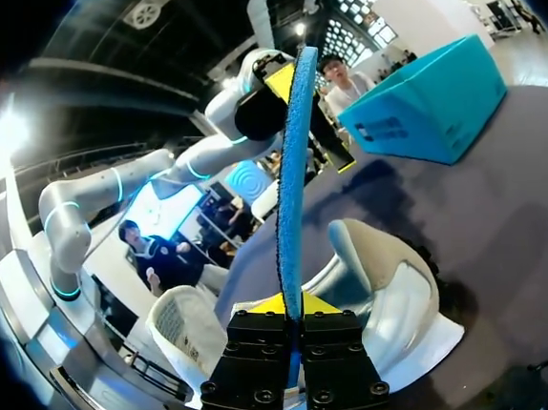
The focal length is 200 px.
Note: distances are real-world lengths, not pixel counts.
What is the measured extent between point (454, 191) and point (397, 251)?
0.172 metres

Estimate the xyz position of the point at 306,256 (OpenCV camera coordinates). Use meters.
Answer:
(0.061, 0.098, 0.365)

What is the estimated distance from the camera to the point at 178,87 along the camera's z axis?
14.919 ft

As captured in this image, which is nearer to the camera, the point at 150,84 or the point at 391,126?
the point at 391,126

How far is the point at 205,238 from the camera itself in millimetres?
3545

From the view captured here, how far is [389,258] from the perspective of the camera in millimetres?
97

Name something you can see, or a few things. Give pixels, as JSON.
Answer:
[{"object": "open shoe", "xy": [388, 289]}]

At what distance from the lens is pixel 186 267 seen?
1.663m

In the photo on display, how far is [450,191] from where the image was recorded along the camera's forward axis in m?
0.179

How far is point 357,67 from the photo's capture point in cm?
521.8

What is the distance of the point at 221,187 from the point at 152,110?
118.20 inches

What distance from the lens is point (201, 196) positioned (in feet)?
6.399

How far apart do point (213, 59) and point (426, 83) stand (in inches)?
247.03

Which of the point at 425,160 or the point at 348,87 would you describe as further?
the point at 348,87

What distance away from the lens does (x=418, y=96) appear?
18.0 centimetres

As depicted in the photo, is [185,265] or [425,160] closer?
[425,160]

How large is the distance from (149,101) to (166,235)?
4199mm

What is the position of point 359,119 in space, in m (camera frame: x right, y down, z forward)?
(0.189, -0.200, 0.401)
